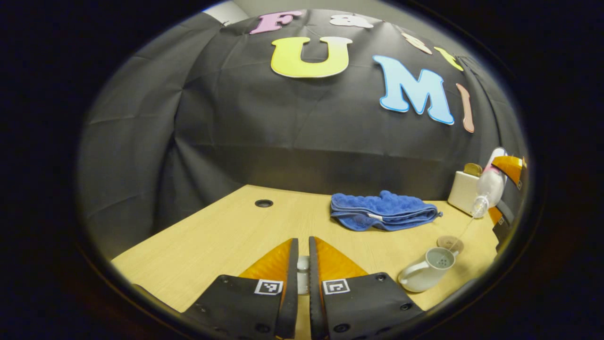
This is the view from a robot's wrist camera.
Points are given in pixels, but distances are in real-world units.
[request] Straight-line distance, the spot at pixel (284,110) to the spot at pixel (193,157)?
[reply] approx. 17.4 inches
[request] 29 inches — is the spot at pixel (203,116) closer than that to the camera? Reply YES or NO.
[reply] YES
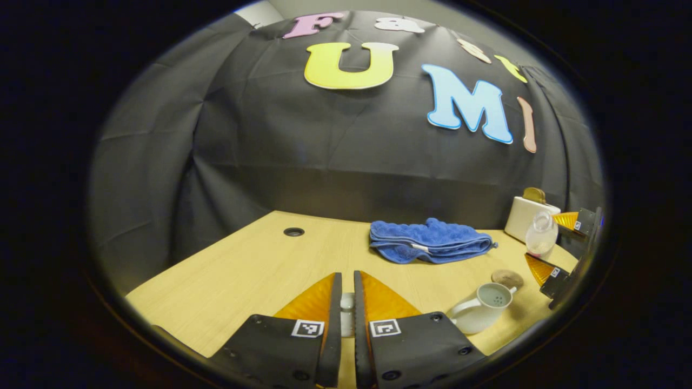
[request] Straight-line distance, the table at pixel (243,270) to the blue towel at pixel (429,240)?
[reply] approx. 16.8 inches
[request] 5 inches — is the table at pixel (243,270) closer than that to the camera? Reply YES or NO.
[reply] NO
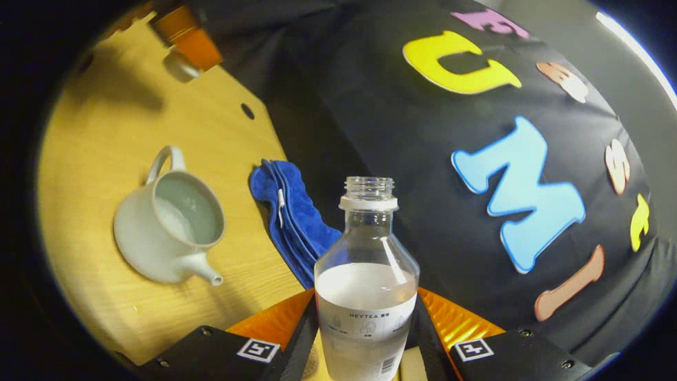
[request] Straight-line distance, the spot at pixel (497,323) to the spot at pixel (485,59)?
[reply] approx. 35.6 inches
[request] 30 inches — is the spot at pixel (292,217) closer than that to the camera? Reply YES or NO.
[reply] YES
